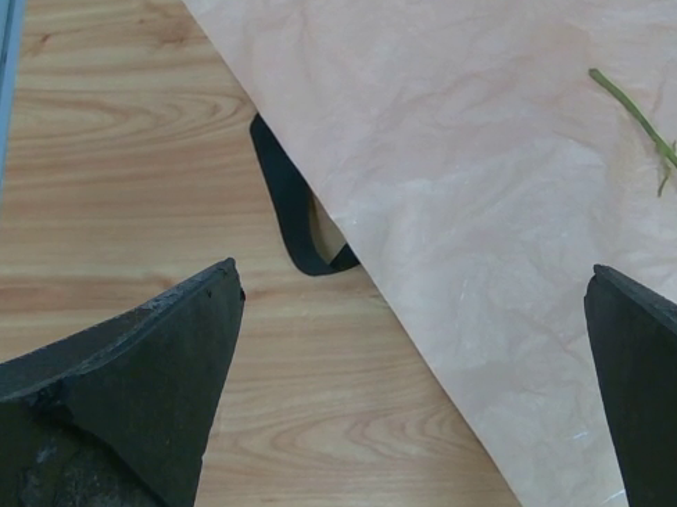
Input: how far is the stem seen at column 666, row 151 away from the gripper tips
In m, please.
Output: It's 0.259 metres.
